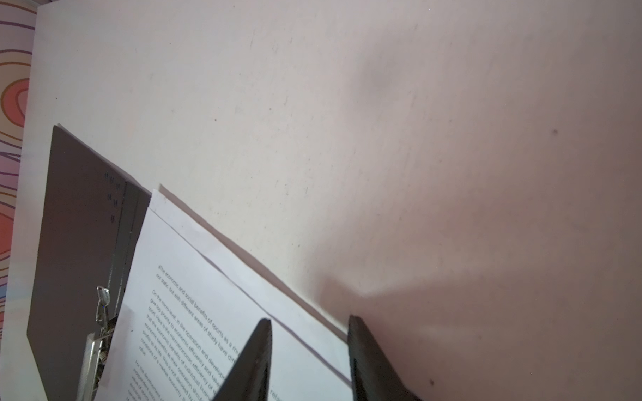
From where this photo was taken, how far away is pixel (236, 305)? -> Roughly 13.2 cm
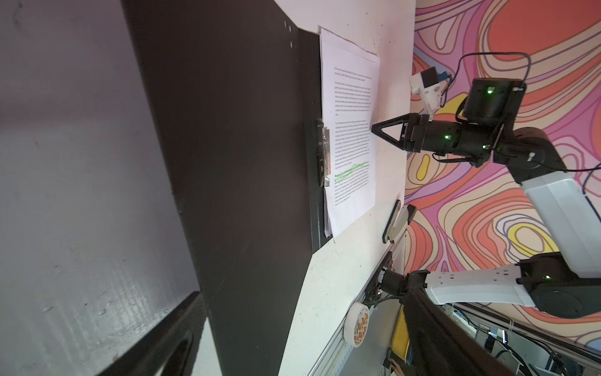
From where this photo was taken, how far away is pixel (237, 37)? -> Roughly 18.2 cm
